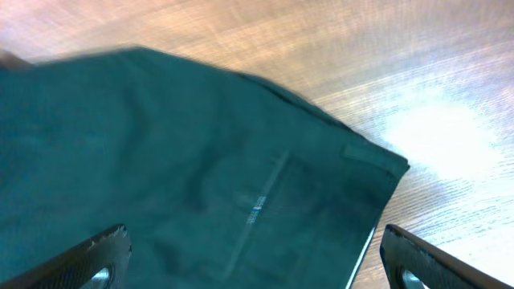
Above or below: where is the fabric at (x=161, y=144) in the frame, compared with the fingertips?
Above.
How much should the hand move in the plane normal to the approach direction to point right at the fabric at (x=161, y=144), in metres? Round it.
Left by 0.09 m, down by 0.03 m.
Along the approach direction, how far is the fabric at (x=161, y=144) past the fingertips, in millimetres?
146 mm.
